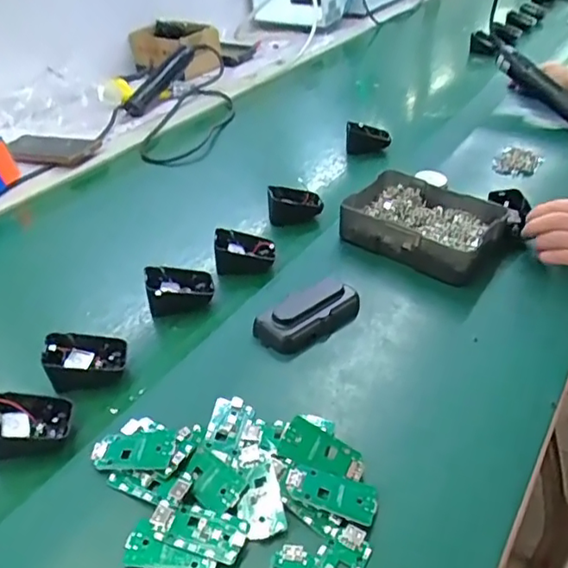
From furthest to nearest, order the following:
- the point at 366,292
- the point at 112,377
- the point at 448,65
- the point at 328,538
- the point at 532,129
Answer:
the point at 448,65, the point at 532,129, the point at 366,292, the point at 112,377, the point at 328,538

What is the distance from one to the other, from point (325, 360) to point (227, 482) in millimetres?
155

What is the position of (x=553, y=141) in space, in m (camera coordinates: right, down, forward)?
(0.457, -0.242, 0.972)

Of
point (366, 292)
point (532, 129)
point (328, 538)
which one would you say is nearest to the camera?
point (328, 538)

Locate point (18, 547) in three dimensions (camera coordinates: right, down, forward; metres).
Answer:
(-0.180, 0.179, 0.390)

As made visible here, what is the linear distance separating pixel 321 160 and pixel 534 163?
12.20 inches

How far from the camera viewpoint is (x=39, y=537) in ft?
1.295

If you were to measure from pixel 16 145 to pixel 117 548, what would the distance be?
83.4 cm

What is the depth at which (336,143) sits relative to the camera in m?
0.896

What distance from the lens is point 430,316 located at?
57.2cm

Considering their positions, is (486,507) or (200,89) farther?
(200,89)

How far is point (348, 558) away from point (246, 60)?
1.219 meters

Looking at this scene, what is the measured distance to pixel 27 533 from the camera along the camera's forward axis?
398mm

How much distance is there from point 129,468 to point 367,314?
0.878ft

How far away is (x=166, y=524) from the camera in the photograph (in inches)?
15.14

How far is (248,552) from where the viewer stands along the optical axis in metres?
0.379

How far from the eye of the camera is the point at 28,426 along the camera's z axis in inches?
17.79

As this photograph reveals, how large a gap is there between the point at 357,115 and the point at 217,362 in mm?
1070

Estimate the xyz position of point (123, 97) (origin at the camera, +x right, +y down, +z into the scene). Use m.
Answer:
(-0.289, -0.334, 1.030)

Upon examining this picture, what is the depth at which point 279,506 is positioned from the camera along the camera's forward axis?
15.69 inches

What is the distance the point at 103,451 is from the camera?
432 mm

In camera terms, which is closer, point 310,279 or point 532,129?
point 310,279

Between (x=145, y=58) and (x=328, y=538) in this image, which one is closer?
(x=328, y=538)
